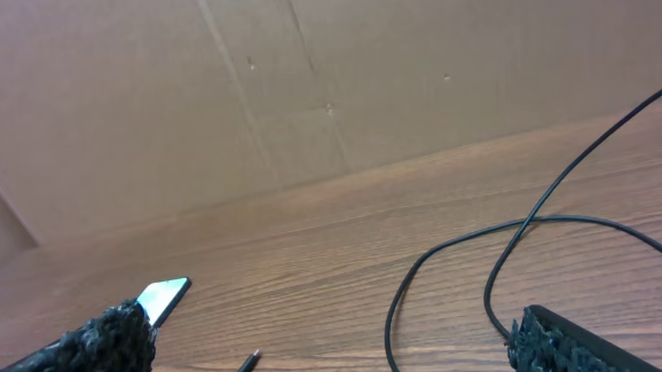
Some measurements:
Depth reading at pixel (182, 270)? I'd estimate 22 in.
How far from pixel (9, 74) is pixel (32, 101)? It comes to 2 in.
Would you say pixel (317, 292) or pixel (32, 101) is farther from the camera? The more distant is pixel (32, 101).
how far away is pixel (9, 74) from the camera in this shot Maybe 28 in.
what is distance of pixel (238, 148) to the camera Depth: 27 in.
How far off is pixel (322, 31) from whoever took this picture? 22 in from the camera.
How far does the camera sit from pixel (31, 65)? That's 27 in.
